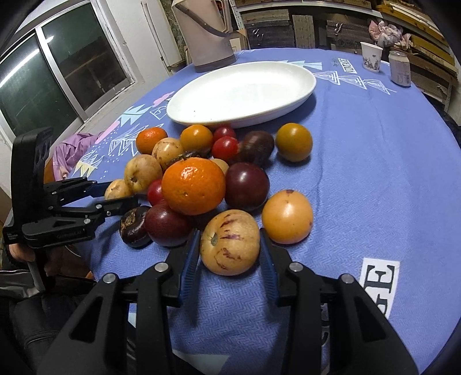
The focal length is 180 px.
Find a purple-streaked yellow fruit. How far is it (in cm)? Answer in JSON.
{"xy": [229, 241], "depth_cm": 10.0}
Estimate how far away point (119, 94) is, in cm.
109.8
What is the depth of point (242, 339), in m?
0.084
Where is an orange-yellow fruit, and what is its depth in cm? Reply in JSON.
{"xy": [287, 216], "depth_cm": 11.0}
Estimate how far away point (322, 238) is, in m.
0.116
